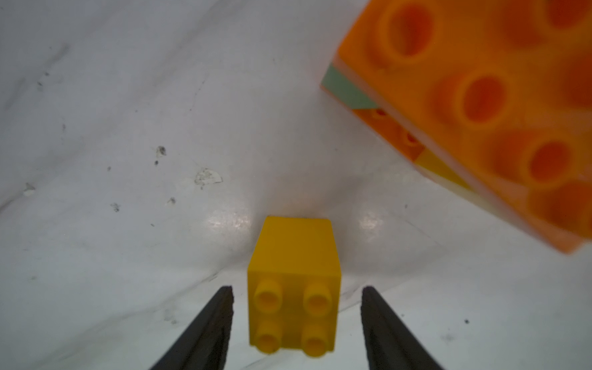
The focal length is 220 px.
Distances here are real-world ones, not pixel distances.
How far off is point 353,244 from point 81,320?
161 millimetres

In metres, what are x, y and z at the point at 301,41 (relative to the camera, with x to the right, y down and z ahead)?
(0.002, -0.055, 0.089)

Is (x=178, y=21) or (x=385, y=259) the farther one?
(x=385, y=259)

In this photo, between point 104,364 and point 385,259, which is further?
point 104,364

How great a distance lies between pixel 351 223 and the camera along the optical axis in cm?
11.0

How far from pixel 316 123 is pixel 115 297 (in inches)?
5.59

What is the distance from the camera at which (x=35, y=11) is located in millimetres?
90

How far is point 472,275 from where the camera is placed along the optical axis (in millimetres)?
115

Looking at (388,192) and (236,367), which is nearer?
(388,192)

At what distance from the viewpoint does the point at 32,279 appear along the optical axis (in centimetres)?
12.6

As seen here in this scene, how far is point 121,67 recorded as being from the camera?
0.094 m

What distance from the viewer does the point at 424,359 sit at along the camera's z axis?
0.062 metres

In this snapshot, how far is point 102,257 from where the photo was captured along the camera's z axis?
0.121 metres

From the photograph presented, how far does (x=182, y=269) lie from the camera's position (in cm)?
12.1

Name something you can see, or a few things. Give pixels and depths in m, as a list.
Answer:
- small yellow brick (294, 286): 0.074 m

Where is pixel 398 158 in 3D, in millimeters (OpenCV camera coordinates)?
(46, -11, 100)

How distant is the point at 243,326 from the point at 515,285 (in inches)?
5.74

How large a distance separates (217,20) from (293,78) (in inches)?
1.46
